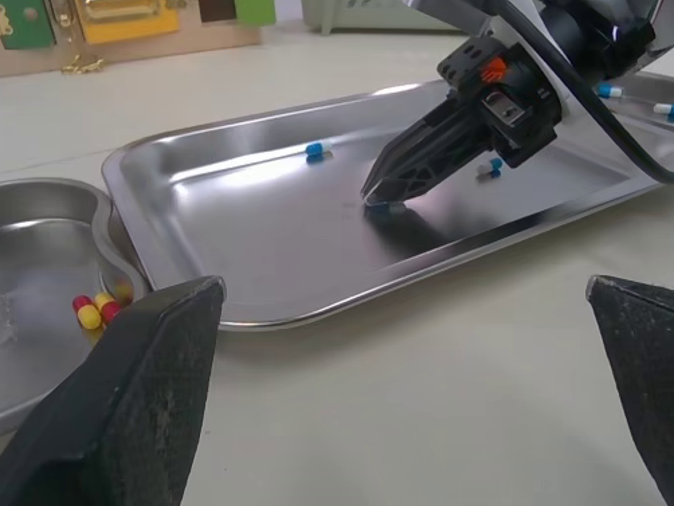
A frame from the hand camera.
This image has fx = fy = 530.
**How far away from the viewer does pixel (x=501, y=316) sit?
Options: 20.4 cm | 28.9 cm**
20.4 cm

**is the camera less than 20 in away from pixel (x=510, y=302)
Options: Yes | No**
Yes

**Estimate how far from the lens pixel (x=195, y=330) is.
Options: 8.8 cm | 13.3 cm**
8.8 cm

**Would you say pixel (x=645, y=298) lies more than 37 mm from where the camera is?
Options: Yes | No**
Yes

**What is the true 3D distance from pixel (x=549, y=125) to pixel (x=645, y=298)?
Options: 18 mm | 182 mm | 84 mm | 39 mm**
182 mm

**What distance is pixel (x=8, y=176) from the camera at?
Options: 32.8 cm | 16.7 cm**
32.8 cm

